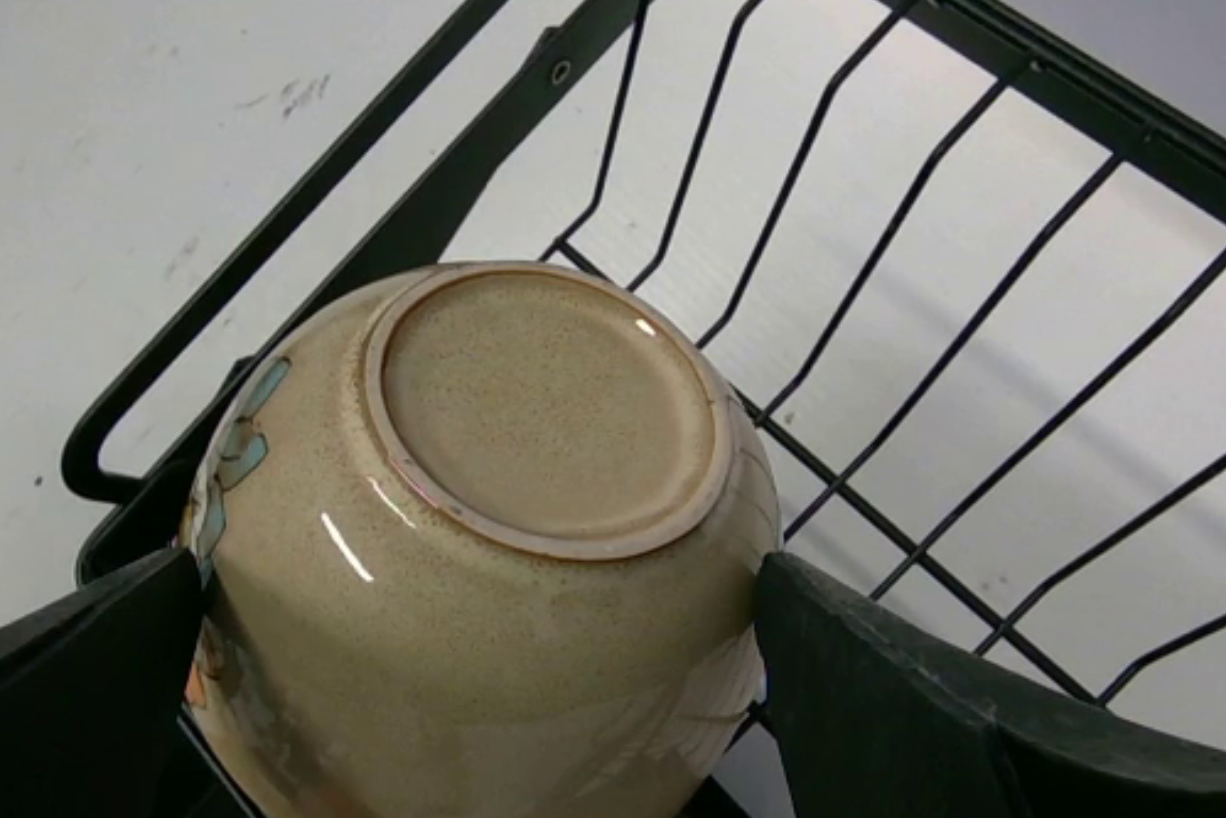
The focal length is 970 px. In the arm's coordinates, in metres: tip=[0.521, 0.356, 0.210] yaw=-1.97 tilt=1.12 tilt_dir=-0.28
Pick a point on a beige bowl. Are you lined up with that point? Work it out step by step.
Beige bowl: pixel (512, 580)
Where the gripper would land if lowered vertically: (471, 572)
Error right in the image ≈ 0.011 m
Error up in the image ≈ -0.004 m
Image right, in the arm's axes = (cos(yaw), sin(yaw)) = (cos(-1.97), sin(-1.97)) = (-0.389, -0.921)
Image up, in the arm's axes = (-sin(yaw), cos(yaw)) = (0.921, -0.389)
Move = error right × image right + error up × image up = 0.011 × (-0.389, -0.921) + (-0.004) × (0.921, -0.389) = (-0.008, -0.009) m
Target = tip + move = (0.521, 0.356) + (-0.008, -0.009) = (0.513, 0.347) m
Distance to move = √((-0.008)² + (-0.009)²) = 0.012 m
Lined up (within 0.02 m)? 0.012 < 0.02, so yes
